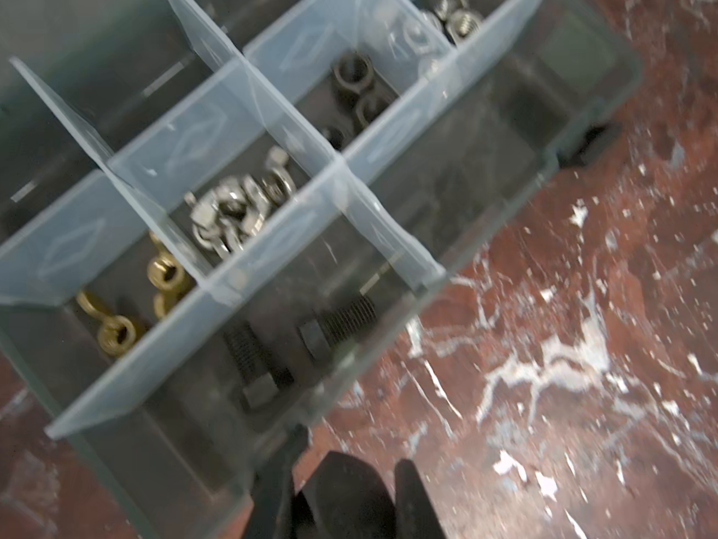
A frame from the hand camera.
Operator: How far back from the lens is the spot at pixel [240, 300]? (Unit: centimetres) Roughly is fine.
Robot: From the look of it, the spot at pixel [240, 300] is 19 cm from the camera.
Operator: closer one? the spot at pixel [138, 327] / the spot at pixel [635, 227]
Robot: Between the spot at pixel [138, 327] and the spot at pixel [635, 227], the one more in the foreground is the spot at pixel [138, 327].
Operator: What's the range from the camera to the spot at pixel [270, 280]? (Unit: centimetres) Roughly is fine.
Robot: The z-distance from the camera to the spot at pixel [270, 280] is 20 cm.
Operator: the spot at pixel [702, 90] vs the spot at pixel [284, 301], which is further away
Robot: Of the spot at pixel [702, 90] and the spot at pixel [284, 301], the one farther from the camera is the spot at pixel [702, 90].
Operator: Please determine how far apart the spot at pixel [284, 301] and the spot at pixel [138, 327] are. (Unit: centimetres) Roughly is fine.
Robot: The direct distance between the spot at pixel [284, 301] and the spot at pixel [138, 327] works out to 7 cm.
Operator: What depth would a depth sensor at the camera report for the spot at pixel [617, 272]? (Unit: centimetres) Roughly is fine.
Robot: The distance from the camera to the spot at pixel [617, 272] is 22 cm.
